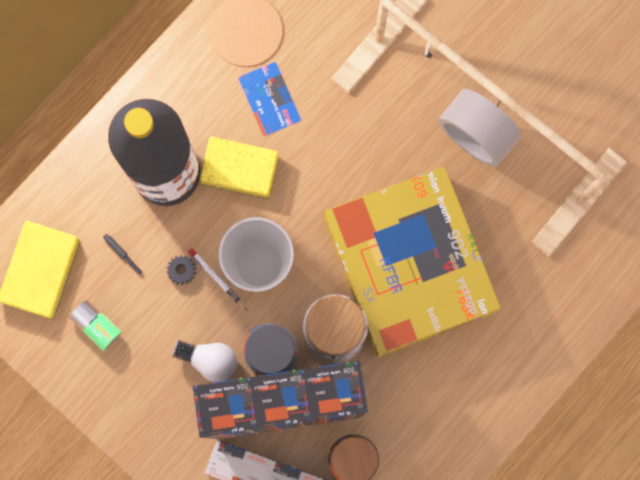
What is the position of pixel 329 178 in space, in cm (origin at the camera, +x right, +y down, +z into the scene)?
(1.2, -7.9, 196.4)

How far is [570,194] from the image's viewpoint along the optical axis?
1951 millimetres

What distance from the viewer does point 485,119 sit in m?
1.845

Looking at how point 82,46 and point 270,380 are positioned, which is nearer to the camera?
point 270,380

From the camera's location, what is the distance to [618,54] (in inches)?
78.21

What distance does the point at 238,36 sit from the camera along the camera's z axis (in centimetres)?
198.5

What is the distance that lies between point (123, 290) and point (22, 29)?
0.530 meters

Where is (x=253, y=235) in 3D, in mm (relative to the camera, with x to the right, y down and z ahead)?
(-84, -6, 1918)

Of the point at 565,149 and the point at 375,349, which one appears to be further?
the point at 375,349

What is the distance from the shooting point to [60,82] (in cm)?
259.3

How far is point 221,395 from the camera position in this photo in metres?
1.622

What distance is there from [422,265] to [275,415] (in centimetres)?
35.5

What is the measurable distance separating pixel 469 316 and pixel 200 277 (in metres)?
0.348

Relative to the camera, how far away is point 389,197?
1.897m

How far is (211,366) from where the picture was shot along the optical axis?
6.179ft

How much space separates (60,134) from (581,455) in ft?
3.372

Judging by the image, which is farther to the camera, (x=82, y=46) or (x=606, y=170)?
(x=82, y=46)
